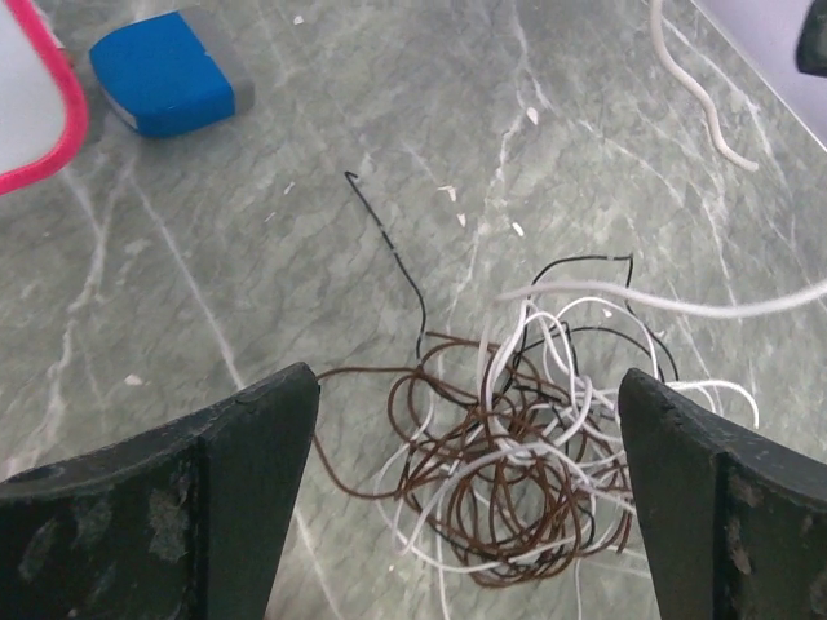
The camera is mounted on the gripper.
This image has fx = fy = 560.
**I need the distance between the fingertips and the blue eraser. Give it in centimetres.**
18.3 centimetres.

